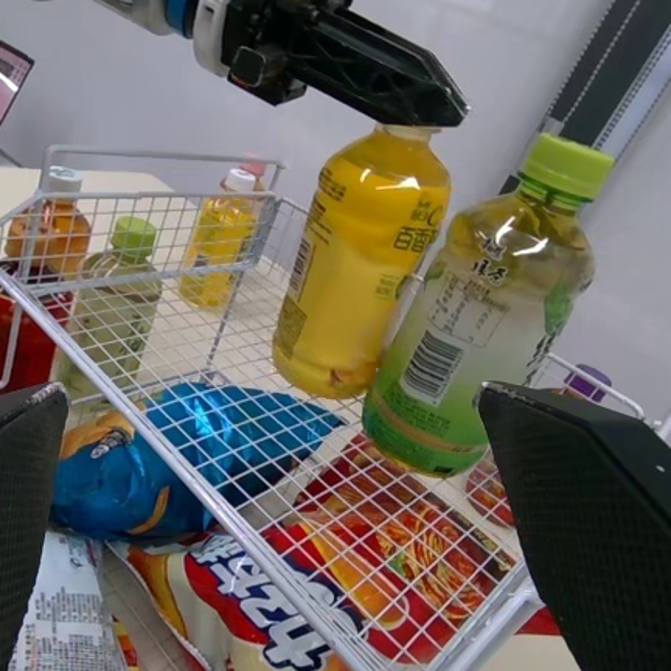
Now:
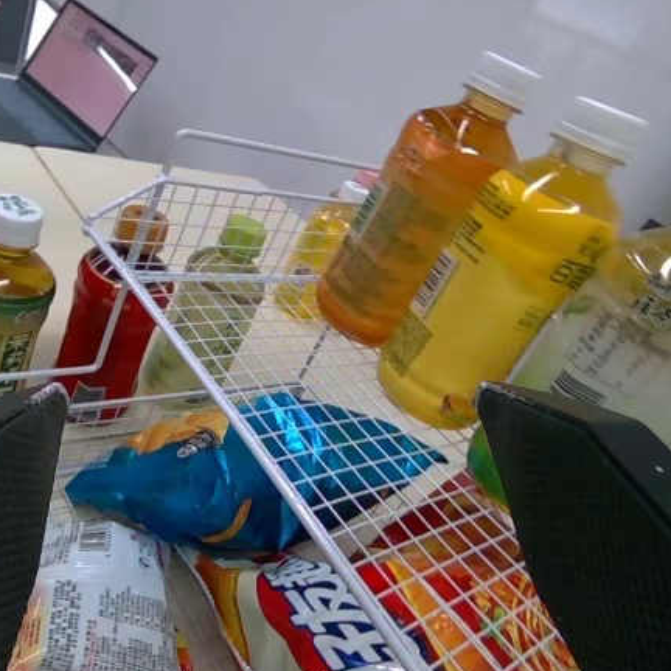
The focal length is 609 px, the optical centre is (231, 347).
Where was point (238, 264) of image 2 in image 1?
[130, 265]
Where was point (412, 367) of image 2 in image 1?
[296, 348]
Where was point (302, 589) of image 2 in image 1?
[225, 561]
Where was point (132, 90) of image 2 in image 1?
[14, 92]
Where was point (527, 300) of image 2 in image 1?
[379, 269]
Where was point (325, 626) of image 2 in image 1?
[249, 590]
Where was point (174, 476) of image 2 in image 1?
[90, 477]
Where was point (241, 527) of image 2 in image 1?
[163, 514]
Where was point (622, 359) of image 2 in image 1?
[470, 316]
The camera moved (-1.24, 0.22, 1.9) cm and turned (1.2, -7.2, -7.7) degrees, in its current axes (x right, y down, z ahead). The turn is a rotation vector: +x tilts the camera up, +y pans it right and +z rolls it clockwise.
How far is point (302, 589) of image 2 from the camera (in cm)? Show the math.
Match in image 1: (225, 561)
Lens distortion: small
Without the rotation = (225, 561) rotated by (-1.2, 7.2, 7.7) degrees = (272, 579)
Shift in x = 272 − 302 = -30 px
Pixels from centre = 272 − 231 = 41 px
Depth = (focal length × move right − pixels from centre × move ahead) / shift = (609 × (-1.24) − 41 × 1.9) / (-30) = (-755.16 − 77.9) / (-30) = -833.06 / (-30) = 27.8 cm
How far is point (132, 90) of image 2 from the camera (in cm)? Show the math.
Match in image 1: (14, 92)
Lens distortion: small
Without the rotation = (14, 92) rotated by (-1.2, 7.2, 7.7) degrees = (132, 94)
Shift in y = 94 − 90 = 4 px, too small to triangulate
Depth ≈ 114.9 cm
